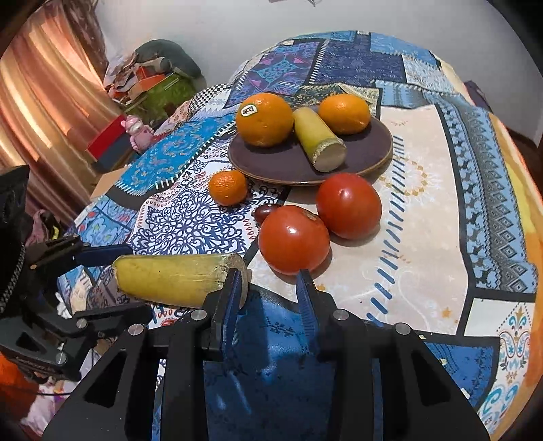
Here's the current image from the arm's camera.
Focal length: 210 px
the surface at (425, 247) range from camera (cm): 12
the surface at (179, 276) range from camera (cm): 12
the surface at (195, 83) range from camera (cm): 136
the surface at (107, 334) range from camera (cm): 8
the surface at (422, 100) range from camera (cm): 23
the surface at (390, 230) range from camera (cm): 14
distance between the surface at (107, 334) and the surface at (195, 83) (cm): 184
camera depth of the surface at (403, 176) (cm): 16
